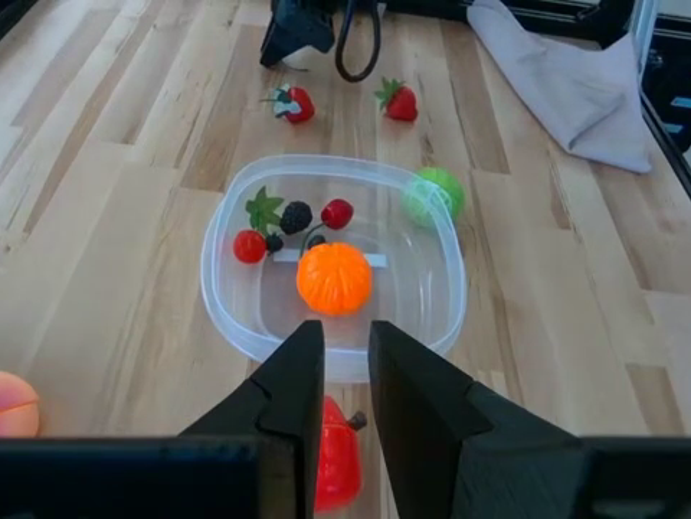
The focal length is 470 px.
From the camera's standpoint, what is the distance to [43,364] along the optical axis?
0.906 ft

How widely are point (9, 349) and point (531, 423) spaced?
32.1 centimetres

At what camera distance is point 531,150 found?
0.487m

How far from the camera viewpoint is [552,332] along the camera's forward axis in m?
0.354

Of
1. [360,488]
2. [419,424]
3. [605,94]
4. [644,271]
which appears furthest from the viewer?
[605,94]

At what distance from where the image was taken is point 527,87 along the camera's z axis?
21.20 inches

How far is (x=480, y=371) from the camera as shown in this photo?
12.79 inches

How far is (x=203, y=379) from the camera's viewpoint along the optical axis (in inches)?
11.36

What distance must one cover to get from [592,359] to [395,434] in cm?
31.1

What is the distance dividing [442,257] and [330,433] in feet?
0.558

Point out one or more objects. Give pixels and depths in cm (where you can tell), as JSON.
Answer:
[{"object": "strawberry", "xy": [295, 105], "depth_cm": 43.9}, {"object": "clear tupperware", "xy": [425, 312]}]

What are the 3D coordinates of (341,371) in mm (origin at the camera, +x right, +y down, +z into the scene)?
(-3, 74, 308)

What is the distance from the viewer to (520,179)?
45.5 cm

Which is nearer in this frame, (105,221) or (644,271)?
(105,221)

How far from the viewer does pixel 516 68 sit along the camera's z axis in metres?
0.558

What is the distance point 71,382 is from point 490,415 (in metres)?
0.285

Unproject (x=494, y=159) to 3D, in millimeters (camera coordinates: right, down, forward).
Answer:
(145, -98, 469)

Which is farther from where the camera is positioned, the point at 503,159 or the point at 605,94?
the point at 605,94
